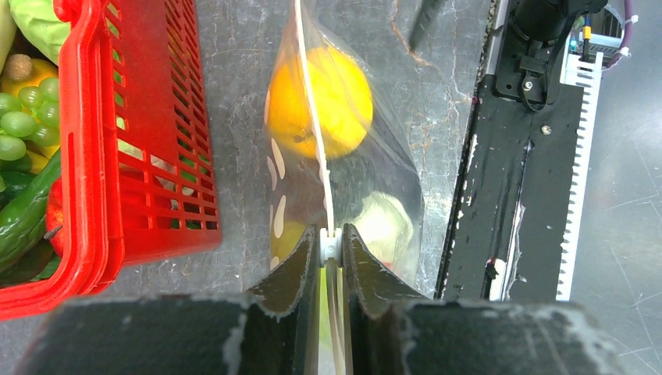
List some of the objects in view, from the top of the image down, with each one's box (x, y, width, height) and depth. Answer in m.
- red plastic basket: [0, 0, 221, 320], 0.212 m
- green cabbage: [9, 0, 61, 66], 0.229 m
- yellow pumpkin: [265, 47, 108, 112], 0.224 m
- yellow pumpkin: [0, 54, 58, 43], 0.255 m
- green grape bunch: [0, 77, 60, 84], 0.252 m
- green chili pepper: [0, 150, 61, 122], 0.235 m
- red apple: [45, 170, 127, 87], 0.222 m

